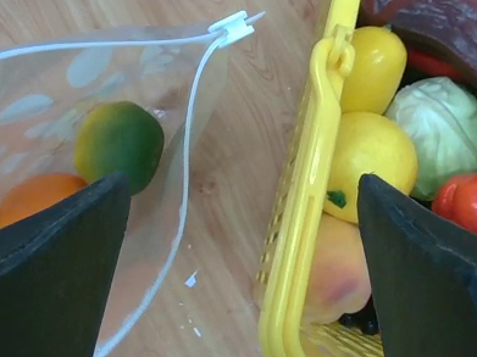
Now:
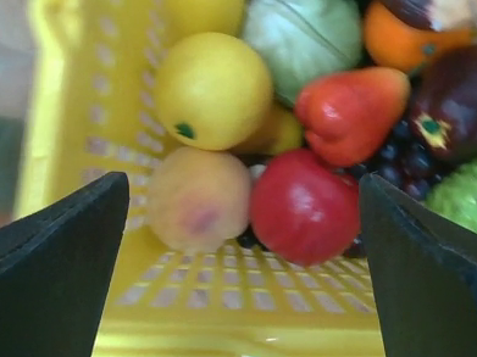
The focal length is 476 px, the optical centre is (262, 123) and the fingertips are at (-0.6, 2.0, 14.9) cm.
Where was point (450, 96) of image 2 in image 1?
out of view
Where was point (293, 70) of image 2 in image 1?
[435, 162]
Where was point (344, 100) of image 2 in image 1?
out of view
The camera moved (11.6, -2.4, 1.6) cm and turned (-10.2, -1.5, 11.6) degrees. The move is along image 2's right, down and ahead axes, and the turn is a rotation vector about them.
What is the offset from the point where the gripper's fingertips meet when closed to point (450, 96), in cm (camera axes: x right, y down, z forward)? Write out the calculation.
Match in image 1: out of view, so can't triangulate
Depth by eye ≈ 29.1 cm
Right of the camera = (x − centre x) × depth / focal length = (450 − 262) × 29.1 / 476 = 11.5 cm
Down from the camera = (y − centre y) × depth / focal length = (96 − 123) × 29.1 / 476 = -1.7 cm
Offset = (right, down, depth) − fingertips = (11.5, -1.7, 29.1) − (-0.6, 2.0, 14.9) = (12.1, -3.7, 14.2) cm
Between the fingers? no
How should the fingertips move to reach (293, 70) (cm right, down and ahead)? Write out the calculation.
Match in image 1: (435, 162)
Lens distortion: small
Corrected for the turn = (435, 162) rotated by (10.2, 1.5, -11.6) degrees = (446, 40)
Parallax in x = 446 − 293 = 153 px
Pixels from centre = 446 − 262 = 184 px
Depth = (focal length × move right − pixels from centre × move ahead) / parallax = (476 × 11.6 − 184 × 1.6) / 153 = (5521.6 − 294.4) / 153 = 5227.2 / 153 = 34.2 cm
Right of the camera = (x − centre x) × depth / focal length = (293 − 262) × 34.2 / 476 = 2.2 cm
Down from the camera = (y − centre y) × depth / focal length = (70 − 123) × 34.2 / 476 = -3.8 cm
Offset = (right, down, depth) − fingertips = (2.2, -3.8, 34.2) − (-0.6, 2.0, 14.9) = (2.8, -5.8, 19.3) cm
Between the fingers? no
